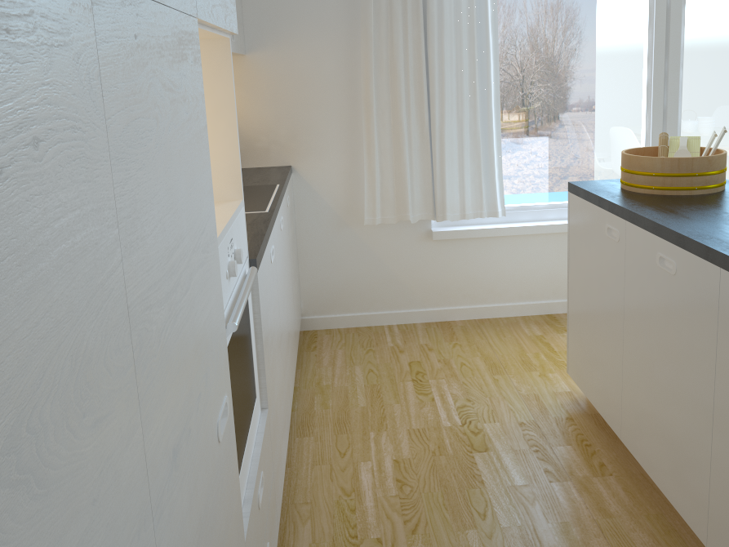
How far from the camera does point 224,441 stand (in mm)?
1342

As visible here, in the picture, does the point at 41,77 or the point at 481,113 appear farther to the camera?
the point at 481,113

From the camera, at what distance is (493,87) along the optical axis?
3.81 m

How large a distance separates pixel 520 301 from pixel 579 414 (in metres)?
1.23

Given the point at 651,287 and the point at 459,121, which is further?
the point at 459,121

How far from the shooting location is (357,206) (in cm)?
400

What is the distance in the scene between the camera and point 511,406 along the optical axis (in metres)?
3.15

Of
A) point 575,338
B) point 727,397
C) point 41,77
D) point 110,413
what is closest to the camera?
point 41,77

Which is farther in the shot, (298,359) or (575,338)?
(298,359)

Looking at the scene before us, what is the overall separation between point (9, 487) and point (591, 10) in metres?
4.01

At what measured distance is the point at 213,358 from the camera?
50.1 inches

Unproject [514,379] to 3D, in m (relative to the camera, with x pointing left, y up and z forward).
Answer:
(-0.70, -0.49, 3.41)

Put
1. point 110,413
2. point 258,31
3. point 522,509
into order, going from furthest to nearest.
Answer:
1. point 258,31
2. point 522,509
3. point 110,413

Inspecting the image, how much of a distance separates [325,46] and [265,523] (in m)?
2.60

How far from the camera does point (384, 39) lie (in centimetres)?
370

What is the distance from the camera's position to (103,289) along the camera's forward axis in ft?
2.28

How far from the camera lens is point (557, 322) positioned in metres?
4.09

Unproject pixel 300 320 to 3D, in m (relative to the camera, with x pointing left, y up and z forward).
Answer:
(0.35, -0.25, 3.96)

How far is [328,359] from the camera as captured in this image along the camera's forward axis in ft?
12.3

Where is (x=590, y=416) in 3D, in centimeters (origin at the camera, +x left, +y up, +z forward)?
(-94, -59, 303)

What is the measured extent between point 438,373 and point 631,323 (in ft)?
4.07

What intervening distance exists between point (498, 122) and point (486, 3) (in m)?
0.63

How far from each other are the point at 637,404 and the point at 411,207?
1.79 meters
